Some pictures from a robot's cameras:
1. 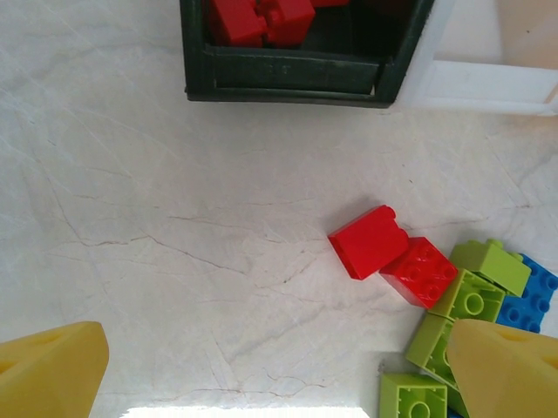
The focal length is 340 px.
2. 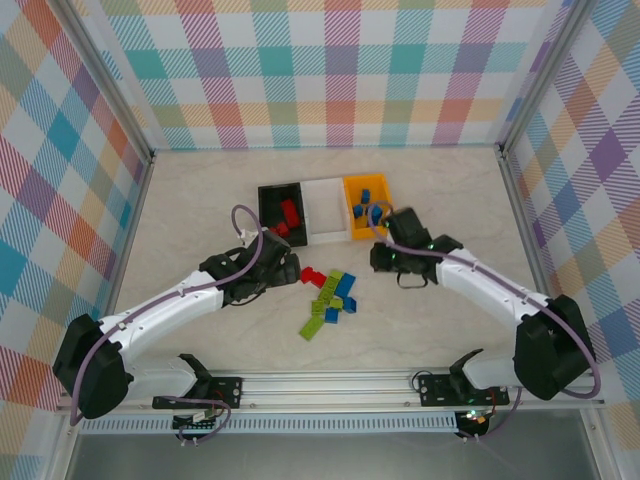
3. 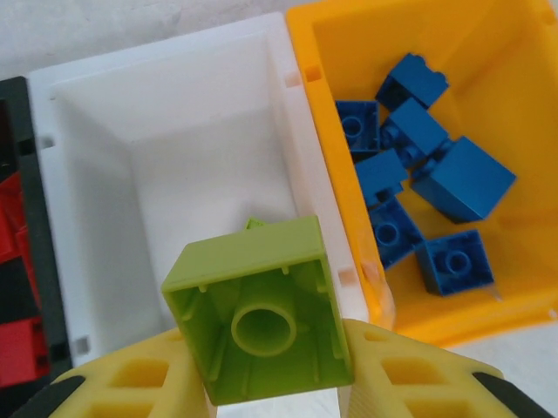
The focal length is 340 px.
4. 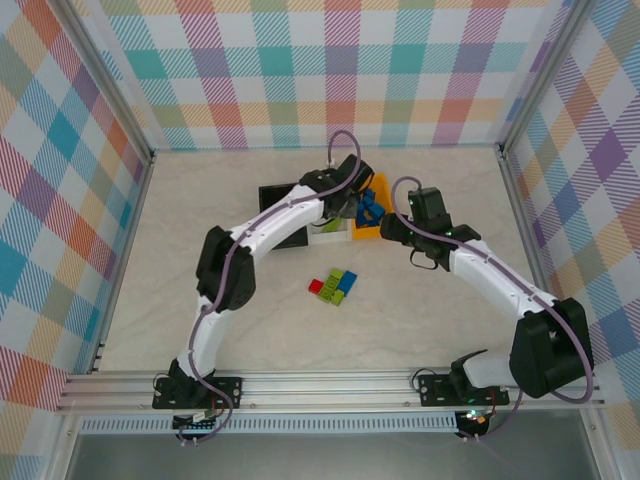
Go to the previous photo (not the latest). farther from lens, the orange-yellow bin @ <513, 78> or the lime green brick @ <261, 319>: the orange-yellow bin
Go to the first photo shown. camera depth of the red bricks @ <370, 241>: 20.5 cm
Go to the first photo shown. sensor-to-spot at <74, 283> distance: 18.7 cm
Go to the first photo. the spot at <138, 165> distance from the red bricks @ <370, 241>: 14.5 cm
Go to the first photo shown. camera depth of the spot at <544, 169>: 25.3 cm
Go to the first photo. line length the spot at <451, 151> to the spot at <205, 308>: 19.6 cm
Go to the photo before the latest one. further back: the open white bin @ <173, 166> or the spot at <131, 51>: the open white bin @ <173, 166>
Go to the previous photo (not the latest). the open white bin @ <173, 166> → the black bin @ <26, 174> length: 8.9 cm
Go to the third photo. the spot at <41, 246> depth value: 14.4 cm
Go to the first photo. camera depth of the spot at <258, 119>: 21.7 cm
